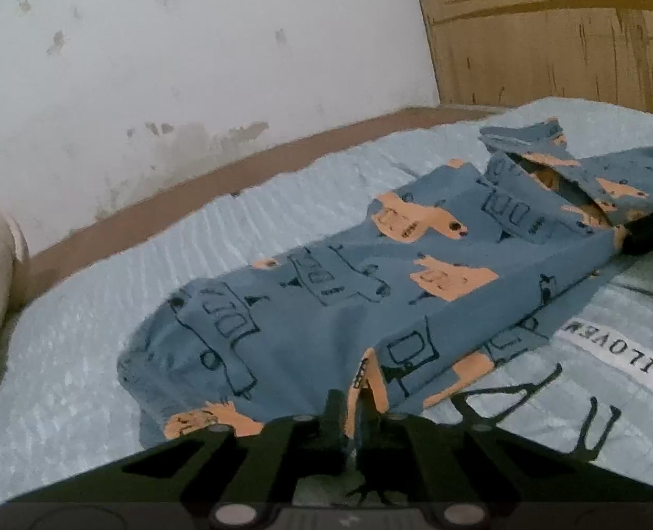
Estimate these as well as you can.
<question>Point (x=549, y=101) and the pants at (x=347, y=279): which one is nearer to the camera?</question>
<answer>the pants at (x=347, y=279)</answer>
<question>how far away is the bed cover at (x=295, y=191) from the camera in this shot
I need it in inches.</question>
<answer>~20.3 in</answer>
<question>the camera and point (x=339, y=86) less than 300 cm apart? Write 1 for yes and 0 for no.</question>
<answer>1</answer>
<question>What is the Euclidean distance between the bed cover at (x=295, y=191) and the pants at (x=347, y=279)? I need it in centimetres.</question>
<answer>~29.9 cm</answer>
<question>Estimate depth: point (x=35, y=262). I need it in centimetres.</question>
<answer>~104.5 cm</answer>
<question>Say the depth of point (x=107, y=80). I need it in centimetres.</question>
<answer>~108.4 cm</answer>
